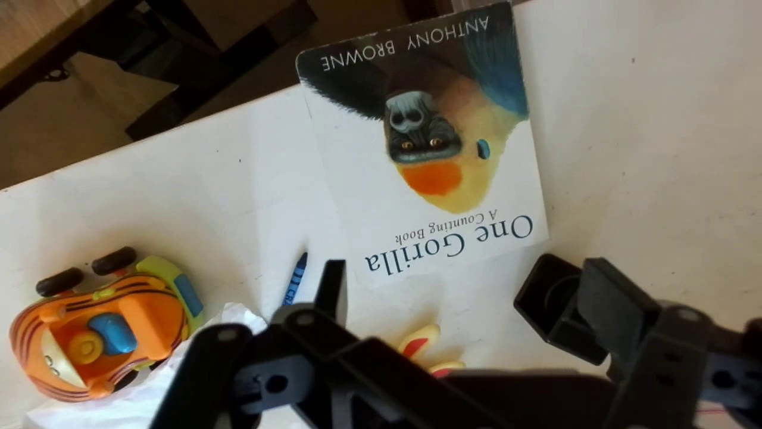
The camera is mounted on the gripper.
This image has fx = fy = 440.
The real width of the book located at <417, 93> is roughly 0.16 metres.
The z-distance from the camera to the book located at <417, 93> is 0.32 metres.
